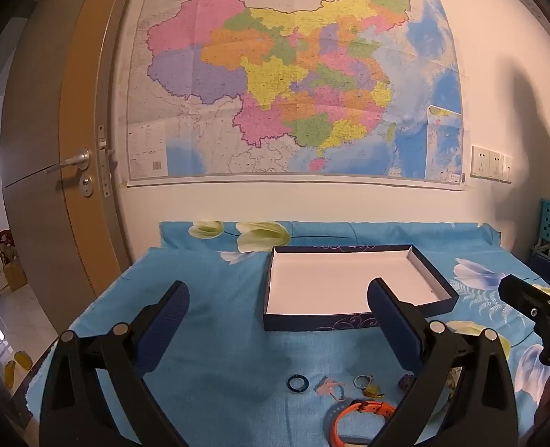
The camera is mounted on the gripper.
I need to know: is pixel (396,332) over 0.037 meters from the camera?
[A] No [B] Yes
B
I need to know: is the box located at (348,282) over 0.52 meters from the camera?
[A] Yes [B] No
B
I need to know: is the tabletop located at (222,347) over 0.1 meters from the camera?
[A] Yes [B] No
A
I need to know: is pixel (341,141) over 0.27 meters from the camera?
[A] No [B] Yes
B
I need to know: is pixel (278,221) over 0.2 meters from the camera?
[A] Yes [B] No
A
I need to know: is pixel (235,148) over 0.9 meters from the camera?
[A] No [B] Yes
A
